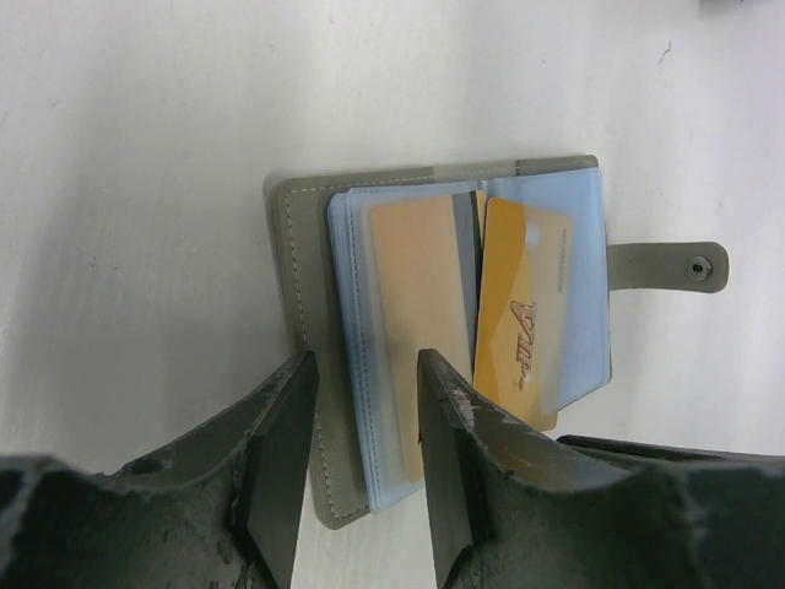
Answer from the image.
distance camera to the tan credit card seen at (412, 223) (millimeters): 158
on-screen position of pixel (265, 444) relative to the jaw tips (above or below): below
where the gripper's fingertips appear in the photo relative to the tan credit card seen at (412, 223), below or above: below
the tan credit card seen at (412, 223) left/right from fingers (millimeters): right by 15
